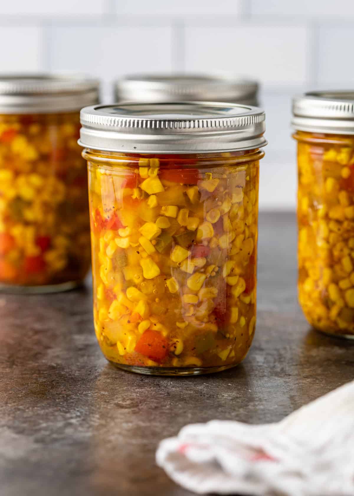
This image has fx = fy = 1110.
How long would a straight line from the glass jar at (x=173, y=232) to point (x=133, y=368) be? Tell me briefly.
Estimated: 7.8 cm.
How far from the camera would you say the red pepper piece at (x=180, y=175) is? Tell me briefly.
Maybe 53.9 cm.
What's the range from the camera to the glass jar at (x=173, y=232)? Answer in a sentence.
It's roughly 54.2 cm from the lens.
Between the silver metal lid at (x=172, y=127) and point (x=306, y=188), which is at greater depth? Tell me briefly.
Point (x=306, y=188), by depth.
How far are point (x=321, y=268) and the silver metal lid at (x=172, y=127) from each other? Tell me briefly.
Straight line: 13.4 cm.
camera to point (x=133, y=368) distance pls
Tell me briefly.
About 57.2 cm from the camera.
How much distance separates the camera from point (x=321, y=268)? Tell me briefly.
About 61.5 cm from the camera.
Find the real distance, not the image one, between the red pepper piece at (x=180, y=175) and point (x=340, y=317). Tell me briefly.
Roughly 13.7 cm in a straight line.
